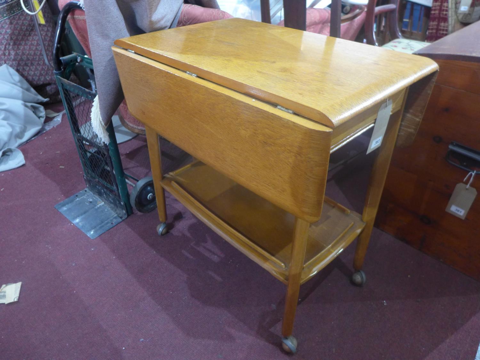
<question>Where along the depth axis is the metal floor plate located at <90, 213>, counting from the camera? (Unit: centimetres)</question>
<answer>Approx. 202.7 cm</answer>
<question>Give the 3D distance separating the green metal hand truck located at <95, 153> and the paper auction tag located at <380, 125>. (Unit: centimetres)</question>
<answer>Approx. 123.4 cm</answer>
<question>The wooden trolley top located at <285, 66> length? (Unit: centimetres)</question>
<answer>Approx. 84.6 cm</answer>
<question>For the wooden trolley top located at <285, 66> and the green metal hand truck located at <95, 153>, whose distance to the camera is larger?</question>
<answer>The green metal hand truck</answer>
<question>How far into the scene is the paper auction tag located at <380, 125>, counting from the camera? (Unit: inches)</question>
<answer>Approx. 48.8 in</answer>
